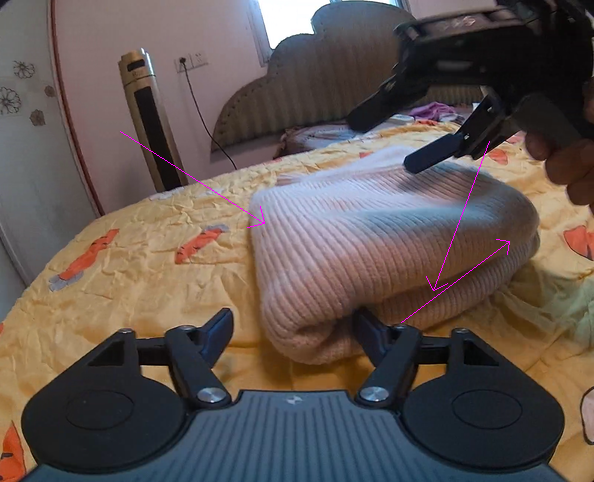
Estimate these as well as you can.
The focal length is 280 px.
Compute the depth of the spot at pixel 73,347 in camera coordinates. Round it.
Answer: 8 inches.
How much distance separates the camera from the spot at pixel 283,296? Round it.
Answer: 5 inches.
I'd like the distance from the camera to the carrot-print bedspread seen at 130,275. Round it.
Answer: 13 inches.
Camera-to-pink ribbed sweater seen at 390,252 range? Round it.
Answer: 5 inches.
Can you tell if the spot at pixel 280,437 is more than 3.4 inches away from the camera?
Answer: No.
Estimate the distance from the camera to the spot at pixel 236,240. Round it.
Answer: 13 inches.
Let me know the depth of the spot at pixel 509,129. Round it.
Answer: 6 inches.
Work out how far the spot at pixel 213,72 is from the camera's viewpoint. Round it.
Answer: 47 inches.
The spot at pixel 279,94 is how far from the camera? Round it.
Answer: 52 inches.
